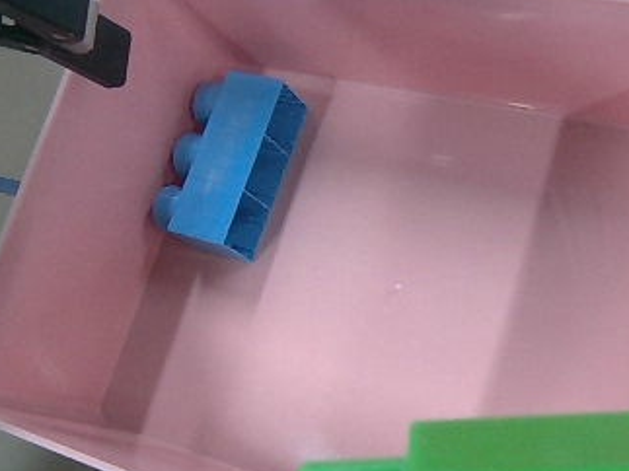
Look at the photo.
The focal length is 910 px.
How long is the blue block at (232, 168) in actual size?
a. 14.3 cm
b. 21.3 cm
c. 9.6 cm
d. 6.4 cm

c.

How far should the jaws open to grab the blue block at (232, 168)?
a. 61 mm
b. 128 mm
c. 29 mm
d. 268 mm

a.

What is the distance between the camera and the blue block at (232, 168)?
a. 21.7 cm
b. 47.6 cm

b.

